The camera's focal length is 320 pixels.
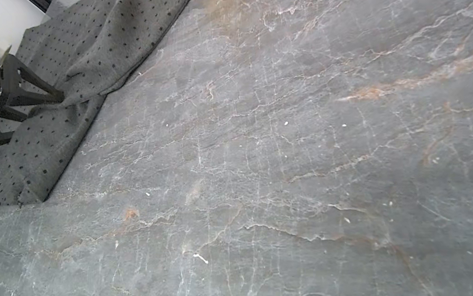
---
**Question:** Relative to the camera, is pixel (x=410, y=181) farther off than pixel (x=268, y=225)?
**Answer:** nope

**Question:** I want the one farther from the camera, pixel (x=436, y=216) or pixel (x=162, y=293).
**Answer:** pixel (x=162, y=293)

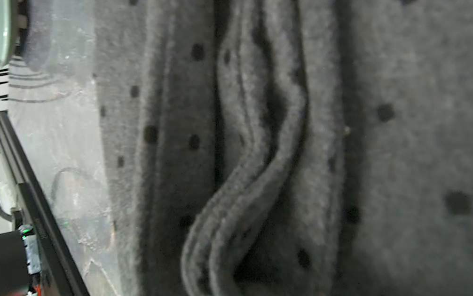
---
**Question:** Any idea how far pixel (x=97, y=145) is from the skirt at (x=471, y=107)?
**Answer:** about 209 millimetres

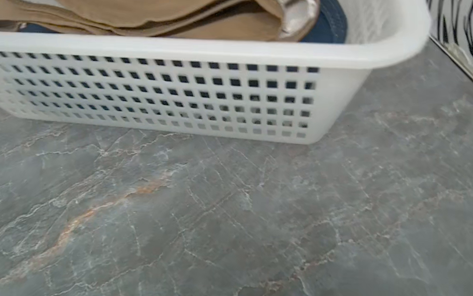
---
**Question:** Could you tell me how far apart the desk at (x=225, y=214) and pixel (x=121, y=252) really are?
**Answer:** about 73 millimetres

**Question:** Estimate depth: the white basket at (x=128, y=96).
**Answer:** about 225 millimetres

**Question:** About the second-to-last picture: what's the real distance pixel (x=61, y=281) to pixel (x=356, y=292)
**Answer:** about 274 millimetres

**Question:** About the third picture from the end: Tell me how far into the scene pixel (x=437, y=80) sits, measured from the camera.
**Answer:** about 220 millimetres

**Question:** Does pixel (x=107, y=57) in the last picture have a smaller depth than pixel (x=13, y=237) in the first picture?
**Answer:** yep

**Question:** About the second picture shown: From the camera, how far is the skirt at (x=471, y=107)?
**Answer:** about 60 millimetres

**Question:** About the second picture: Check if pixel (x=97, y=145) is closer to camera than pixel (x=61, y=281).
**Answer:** yep

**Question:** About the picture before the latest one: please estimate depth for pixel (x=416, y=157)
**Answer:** about 68 millimetres

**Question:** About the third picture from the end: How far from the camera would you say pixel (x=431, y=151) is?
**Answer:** about 203 millimetres

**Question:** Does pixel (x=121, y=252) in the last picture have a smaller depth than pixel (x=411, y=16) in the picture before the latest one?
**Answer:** nope

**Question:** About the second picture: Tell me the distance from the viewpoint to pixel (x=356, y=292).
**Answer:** about 84 millimetres

